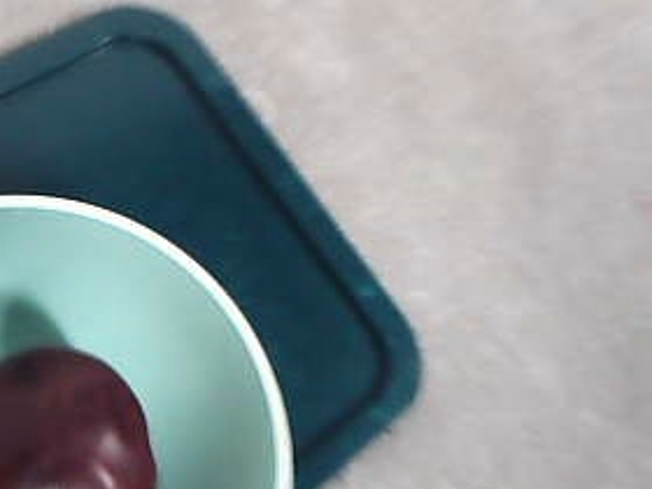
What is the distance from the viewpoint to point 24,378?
0.781 ft

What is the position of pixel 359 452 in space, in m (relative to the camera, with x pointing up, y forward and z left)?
(-0.065, 0.332, -0.010)

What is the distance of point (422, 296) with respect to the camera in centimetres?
36.7

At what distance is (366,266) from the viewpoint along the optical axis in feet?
1.156

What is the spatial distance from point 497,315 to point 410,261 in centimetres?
3.7

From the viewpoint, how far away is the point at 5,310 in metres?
0.282

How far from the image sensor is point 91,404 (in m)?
0.237

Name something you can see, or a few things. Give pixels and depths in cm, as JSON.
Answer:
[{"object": "plum", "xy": [33, 476], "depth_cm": 22.2}]

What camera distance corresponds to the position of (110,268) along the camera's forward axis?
27.6cm

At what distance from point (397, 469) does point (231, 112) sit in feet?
0.423

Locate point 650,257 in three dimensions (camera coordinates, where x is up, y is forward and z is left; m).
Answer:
(-0.005, 0.423, -0.123)

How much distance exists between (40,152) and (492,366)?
0.551ft

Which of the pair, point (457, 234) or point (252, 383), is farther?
point (457, 234)

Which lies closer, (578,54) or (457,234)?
(457,234)

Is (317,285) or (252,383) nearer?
(252,383)

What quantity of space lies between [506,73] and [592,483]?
15.9cm

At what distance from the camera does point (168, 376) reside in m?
0.280

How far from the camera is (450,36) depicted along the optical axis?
1.378 feet
